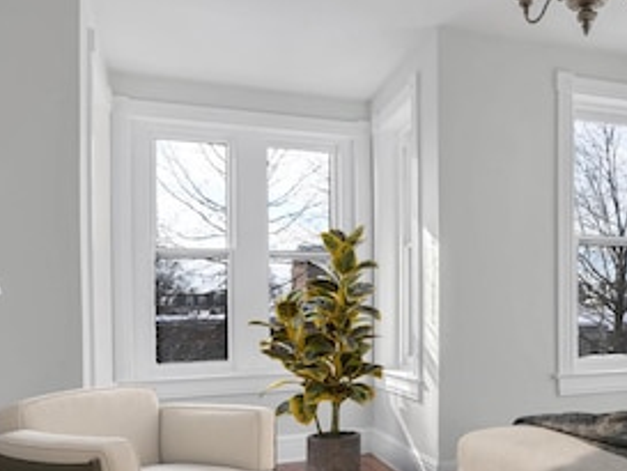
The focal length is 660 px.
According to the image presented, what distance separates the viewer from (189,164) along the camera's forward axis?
528 centimetres

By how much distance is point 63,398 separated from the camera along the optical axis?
3.06 m

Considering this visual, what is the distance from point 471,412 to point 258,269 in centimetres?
211

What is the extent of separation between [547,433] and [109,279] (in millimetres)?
3222

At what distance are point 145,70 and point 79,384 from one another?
7.97 ft

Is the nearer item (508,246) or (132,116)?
(508,246)

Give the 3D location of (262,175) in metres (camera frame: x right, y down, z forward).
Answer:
(-0.33, -0.43, 5.29)

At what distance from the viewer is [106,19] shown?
167 inches

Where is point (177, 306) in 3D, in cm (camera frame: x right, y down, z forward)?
(-95, 55, 516)

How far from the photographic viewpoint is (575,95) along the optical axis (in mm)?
4212

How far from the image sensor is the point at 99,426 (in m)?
3.11

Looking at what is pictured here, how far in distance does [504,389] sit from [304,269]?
2.02m

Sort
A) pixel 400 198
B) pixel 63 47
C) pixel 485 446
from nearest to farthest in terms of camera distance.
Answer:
pixel 485 446, pixel 63 47, pixel 400 198

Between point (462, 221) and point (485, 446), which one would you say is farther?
point (462, 221)

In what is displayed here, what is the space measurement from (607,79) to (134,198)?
11.2 ft

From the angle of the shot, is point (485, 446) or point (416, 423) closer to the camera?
point (485, 446)

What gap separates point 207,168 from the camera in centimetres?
531

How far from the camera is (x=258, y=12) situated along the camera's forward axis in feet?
13.1

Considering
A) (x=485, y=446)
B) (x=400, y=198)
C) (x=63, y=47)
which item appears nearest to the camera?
(x=485, y=446)

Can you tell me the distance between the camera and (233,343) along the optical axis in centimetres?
513

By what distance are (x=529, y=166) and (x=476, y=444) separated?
6.50ft

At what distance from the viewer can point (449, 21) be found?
3.93 meters

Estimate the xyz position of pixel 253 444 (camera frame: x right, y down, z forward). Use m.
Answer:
(-0.25, 0.97, 3.09)
